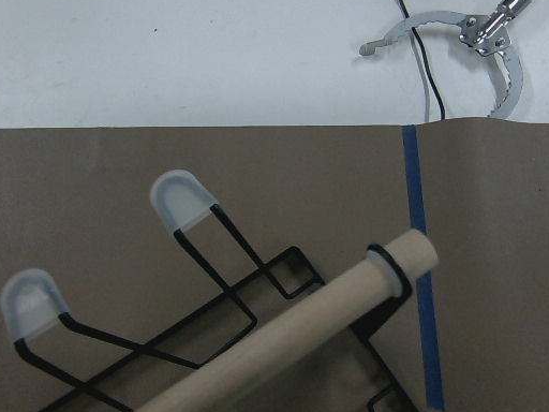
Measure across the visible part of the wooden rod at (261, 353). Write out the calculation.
Real size ≈ 1.4 cm
Endpoints: (249, 335), (275, 374)
Apparent size = √((275 - 249)² + (374 - 335)²) = 47 px
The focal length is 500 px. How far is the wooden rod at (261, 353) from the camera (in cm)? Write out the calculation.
Depth = focal length × real size / apparent size = 500 × 1.4 / 47 = 14.9 cm
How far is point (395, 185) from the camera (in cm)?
35.4
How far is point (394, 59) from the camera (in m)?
0.521
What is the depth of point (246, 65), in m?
0.522
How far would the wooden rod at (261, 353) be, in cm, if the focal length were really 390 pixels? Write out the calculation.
Depth = focal length × real size / apparent size = 390 × 1.4 / 47 = 11.6 cm
